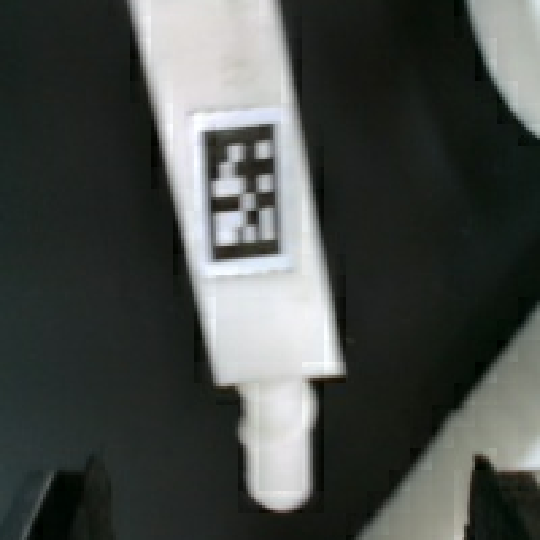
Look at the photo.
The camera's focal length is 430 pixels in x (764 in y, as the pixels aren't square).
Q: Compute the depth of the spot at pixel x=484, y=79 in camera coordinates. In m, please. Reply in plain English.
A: The camera is separated from the spot at pixel x=484, y=79 by 0.149 m.
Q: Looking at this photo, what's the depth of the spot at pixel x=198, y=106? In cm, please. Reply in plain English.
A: From where the picture was taken, the spot at pixel x=198, y=106 is about 11.1 cm away.
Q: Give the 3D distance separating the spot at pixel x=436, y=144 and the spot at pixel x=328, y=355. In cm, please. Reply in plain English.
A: The spot at pixel x=436, y=144 and the spot at pixel x=328, y=355 sit about 6.4 cm from each other.
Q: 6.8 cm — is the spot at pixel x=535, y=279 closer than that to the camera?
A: no
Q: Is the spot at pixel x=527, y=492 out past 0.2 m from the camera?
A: no
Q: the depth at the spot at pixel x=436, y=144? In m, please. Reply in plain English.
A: The range from the camera to the spot at pixel x=436, y=144 is 0.151 m.
